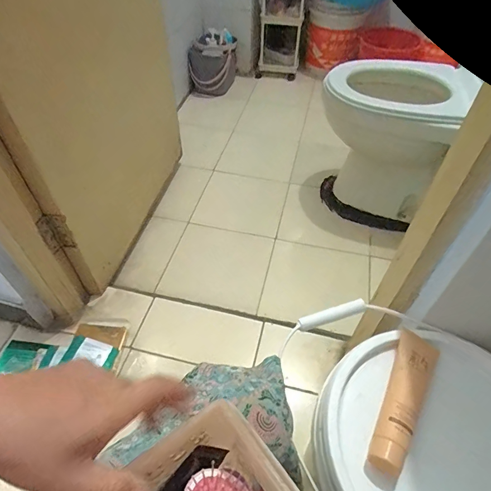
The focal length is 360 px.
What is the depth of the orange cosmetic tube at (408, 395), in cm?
45.5
